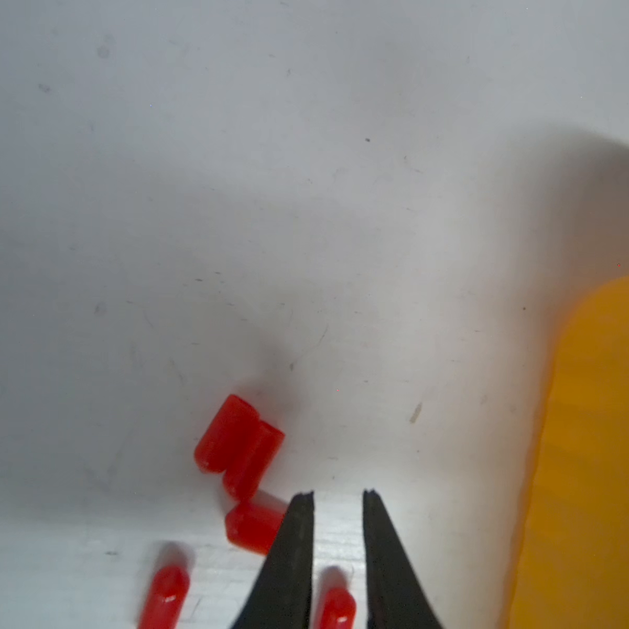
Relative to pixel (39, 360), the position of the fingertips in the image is lower.
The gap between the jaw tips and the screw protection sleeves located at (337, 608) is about 5.1 cm.
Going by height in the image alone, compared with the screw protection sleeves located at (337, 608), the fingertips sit higher.
